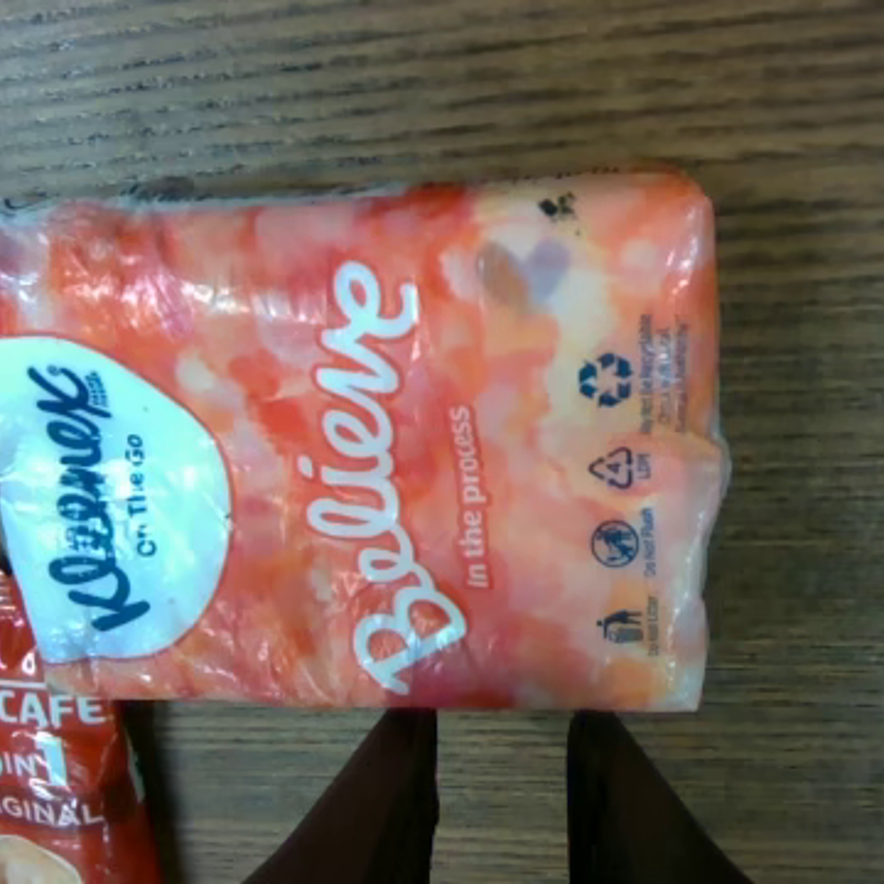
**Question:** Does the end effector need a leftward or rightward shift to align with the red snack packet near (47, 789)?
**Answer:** left

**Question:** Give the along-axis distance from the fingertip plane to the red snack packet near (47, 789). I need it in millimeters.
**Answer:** 12

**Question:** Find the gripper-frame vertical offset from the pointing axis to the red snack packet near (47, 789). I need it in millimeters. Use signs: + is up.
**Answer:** -24

